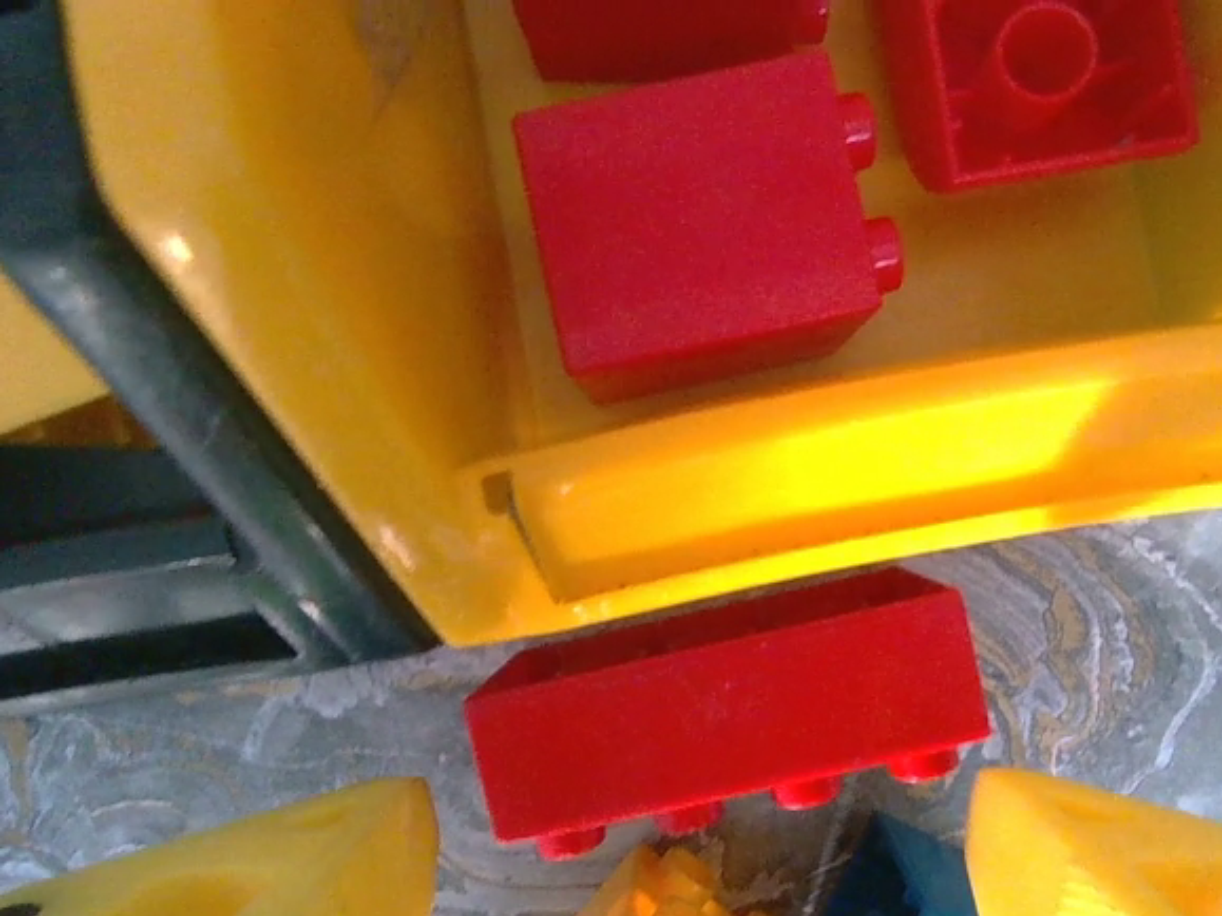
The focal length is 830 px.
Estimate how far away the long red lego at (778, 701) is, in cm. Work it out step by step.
Actual size ≈ 6.3 cm
Opposite edges: (477, 771), (975, 656)
Size in pixels = √((975 − 477)² + (771 − 656)²) = 511 px
Distance from the camera = focal length × actual size ÷ size in pixels = 830 × 6.3 ÷ 511 = 10.2 cm
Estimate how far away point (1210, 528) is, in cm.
13.2
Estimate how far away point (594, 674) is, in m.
0.102
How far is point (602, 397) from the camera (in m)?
0.118
